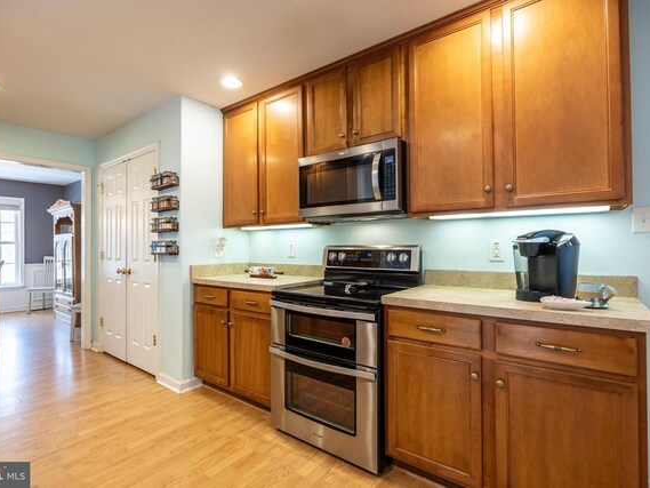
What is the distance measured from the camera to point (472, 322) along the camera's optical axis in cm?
154

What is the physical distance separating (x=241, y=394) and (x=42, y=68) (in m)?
2.73

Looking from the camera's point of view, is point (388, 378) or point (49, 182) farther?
point (49, 182)

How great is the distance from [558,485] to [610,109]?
156 centimetres

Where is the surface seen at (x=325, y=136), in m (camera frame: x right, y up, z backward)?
(0.00, 0.75, -2.37)

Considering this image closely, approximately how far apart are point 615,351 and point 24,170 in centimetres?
768

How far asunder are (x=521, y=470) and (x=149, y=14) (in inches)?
111

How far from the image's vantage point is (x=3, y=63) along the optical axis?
7.41ft

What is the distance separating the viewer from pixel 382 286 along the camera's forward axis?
222cm

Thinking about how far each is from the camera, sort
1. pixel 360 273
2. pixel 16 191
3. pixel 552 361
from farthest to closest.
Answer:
pixel 16 191 → pixel 360 273 → pixel 552 361

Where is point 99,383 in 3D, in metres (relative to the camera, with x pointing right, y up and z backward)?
(-1.97, -1.22, -2.92)

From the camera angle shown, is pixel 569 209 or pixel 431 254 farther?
pixel 431 254

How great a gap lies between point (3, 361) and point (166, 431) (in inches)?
105

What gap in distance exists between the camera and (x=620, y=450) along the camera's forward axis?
1255mm

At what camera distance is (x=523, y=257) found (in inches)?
66.3

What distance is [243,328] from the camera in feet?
8.11

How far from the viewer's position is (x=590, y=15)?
1522 mm

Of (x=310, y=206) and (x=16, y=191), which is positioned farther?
(x=16, y=191)

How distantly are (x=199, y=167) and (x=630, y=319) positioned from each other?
2871mm

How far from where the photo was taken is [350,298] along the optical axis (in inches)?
72.0

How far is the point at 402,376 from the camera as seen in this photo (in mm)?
1718

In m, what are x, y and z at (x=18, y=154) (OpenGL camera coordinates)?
(-3.14, 0.91, -3.41)

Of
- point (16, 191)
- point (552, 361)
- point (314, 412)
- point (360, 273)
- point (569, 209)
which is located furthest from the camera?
point (16, 191)
